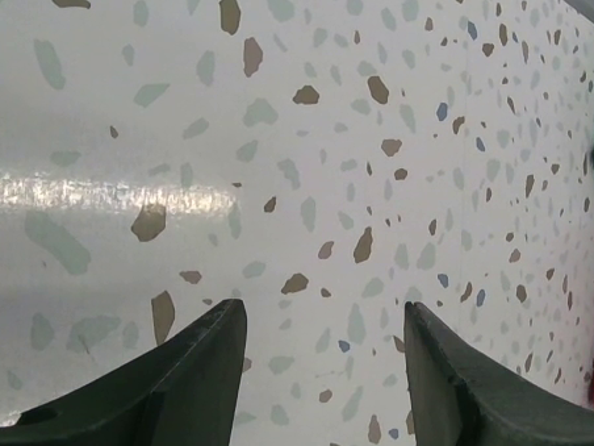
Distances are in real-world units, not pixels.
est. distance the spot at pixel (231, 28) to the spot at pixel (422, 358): 21.0 centimeters
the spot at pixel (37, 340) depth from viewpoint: 21.3 centimeters
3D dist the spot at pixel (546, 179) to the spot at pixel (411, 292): 22.8 centimeters
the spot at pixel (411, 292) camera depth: 35.8 centimeters
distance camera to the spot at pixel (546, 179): 48.5 centimeters
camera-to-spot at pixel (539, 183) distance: 47.7 centimeters
